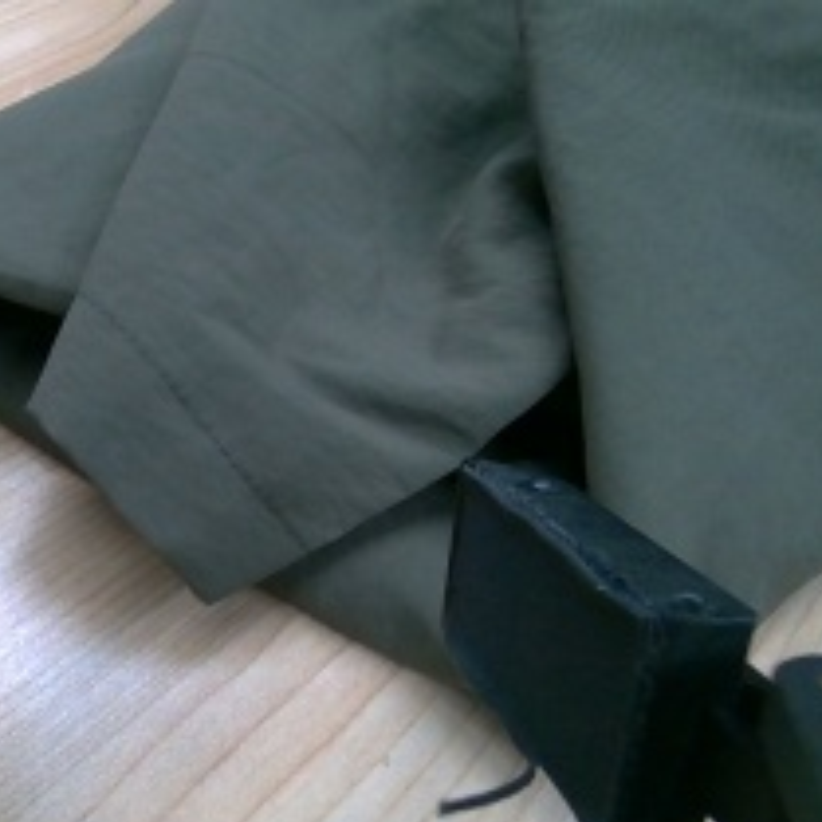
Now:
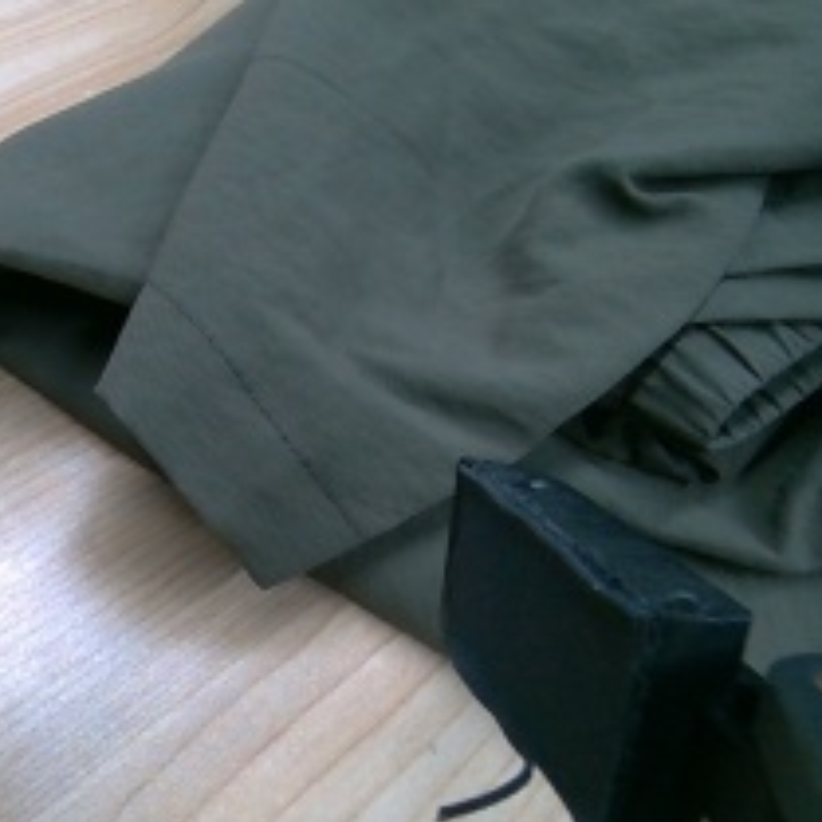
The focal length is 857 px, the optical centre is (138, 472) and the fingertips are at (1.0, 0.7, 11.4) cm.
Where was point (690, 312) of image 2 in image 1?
[622, 313]
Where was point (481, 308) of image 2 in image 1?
[422, 312]
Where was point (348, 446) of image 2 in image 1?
[288, 457]
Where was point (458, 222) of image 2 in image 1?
[397, 221]
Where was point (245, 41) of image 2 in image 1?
[180, 36]
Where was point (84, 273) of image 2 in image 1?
[14, 284]
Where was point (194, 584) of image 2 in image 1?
[139, 600]
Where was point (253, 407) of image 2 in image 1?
[190, 420]
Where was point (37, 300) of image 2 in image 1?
out of view
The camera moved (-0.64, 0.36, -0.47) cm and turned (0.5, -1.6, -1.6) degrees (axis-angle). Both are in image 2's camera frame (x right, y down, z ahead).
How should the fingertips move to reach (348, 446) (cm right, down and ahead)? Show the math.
Same point in image 1: (288, 457)
Lens distortion: small
With the camera's turn undone = (288, 457) rotated by (-0.5, 1.6, 1.6) degrees = (313, 469)
Parallax in x = 313 - 348 = -35 px
Pixels from centre = 313 - 138 = 175 px
Depth = (focal length * move right - pixels from centre * move ahead) / parallax = (857 * (-0.64) - 175 * (-0.47)) / (-35) = (-548.48 - (-82.25)) / (-35) = -466.23 / (-35) = 13.3 cm
Right of the camera = (x - centre x) * depth / focal length = (348 - 138) * 13.3 / 857 = 3.3 cm
Down from the camera = (y - centre y) * depth / focal length = (446 - 472) * 13.3 / 857 = -0.4 cm
From the fingertips = (right, down, depth) - fingertips = (3.3, -0.4, 13.3) - (1.0, 0.7, 11.4) = (2.3, -1.1, 1.9) cm
Between the fingers? no
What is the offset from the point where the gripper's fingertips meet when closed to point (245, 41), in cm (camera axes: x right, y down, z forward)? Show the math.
Same point in image 1: (180, 36)
Lens distortion: small
With the camera's turn undone = (180, 36) rotated by (-0.5, 1.6, 1.6) degrees = (216, 46)
Parallax in x = 216 - 245 = -29 px
Pixels from centre = 216 - 138 = 78 px
Depth = (focal length * move right - pixels from centre * move ahead) / parallax = (857 * (-0.64) - 78 * (-0.47)) / (-29) = (-548.48 - (-36.66)) / (-29) = -511.82 / (-29) = 17.6 cm
Right of the camera = (x - centre x) * depth / focal length = (245 - 138) * 17.6 / 857 = 2.2 cm
Down from the camera = (y - centre y) * depth / focal length = (41 - 472) * 17.6 / 857 = -8.9 cm
From the fingertips = (right, down, depth) - fingertips = (2.2, -8.9, 17.6) - (1.0, 0.7, 11.4) = (1.2, -9.6, 6.2) cm
Between the fingers? no
